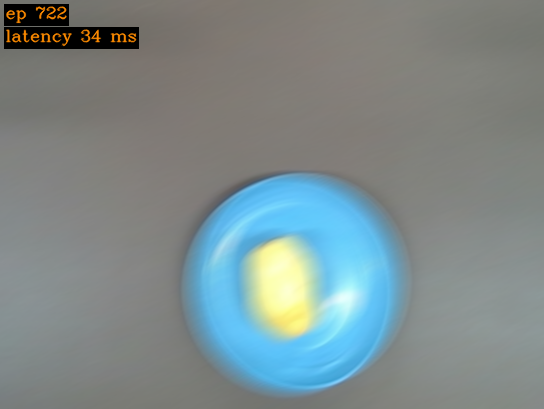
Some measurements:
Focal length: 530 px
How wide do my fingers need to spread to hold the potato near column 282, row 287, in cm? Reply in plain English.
The potato near column 282, row 287 measures 5.9 cm across.
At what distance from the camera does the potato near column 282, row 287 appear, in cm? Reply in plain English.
The potato near column 282, row 287 appears at a camera distance of 47.2 cm.
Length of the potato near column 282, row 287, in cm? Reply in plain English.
Based on the photo, the length of the potato near column 282, row 287 is estimated at 9.0 cm.
